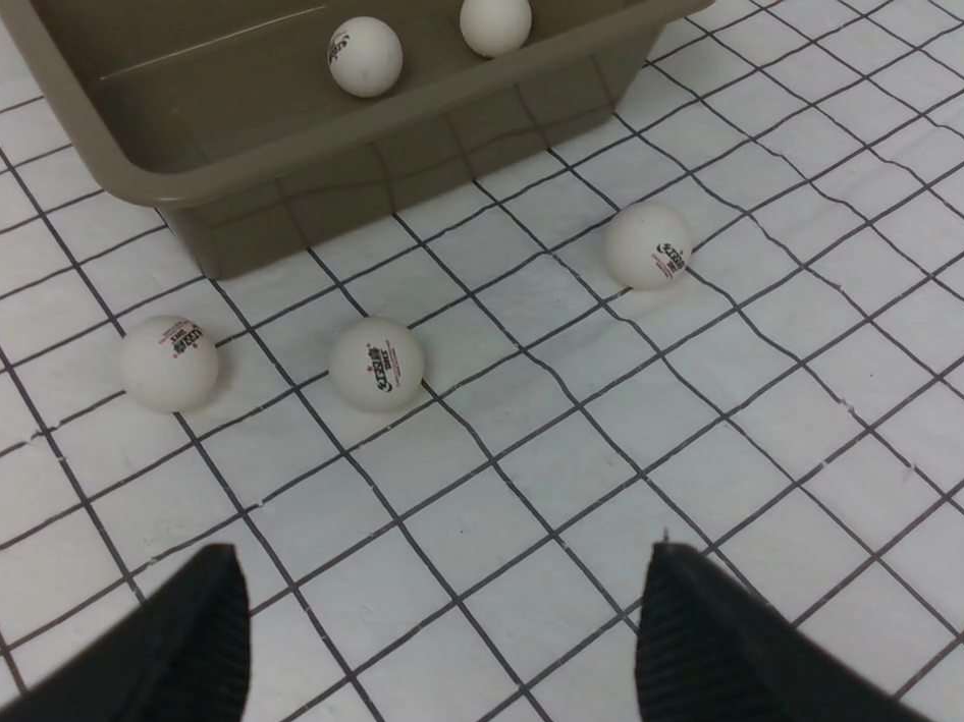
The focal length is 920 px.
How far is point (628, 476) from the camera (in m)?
0.383
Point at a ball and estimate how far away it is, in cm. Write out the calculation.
Location: (170, 354)
Edges: (119, 364), (218, 364)
Apparent span = 218 - 119 = 99 px
Real span ≈ 3.9 cm
Depth = focal length · real span / apparent span = 920 · 3.9 / 99 = 36.2 cm
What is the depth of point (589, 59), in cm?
42.9
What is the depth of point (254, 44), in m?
0.535
